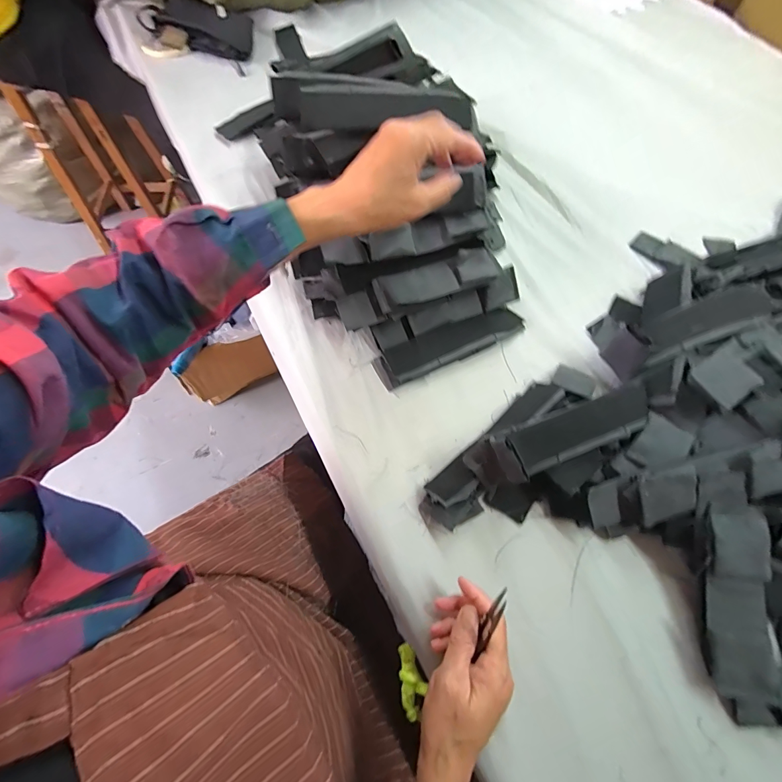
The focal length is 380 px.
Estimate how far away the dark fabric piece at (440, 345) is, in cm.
47.5
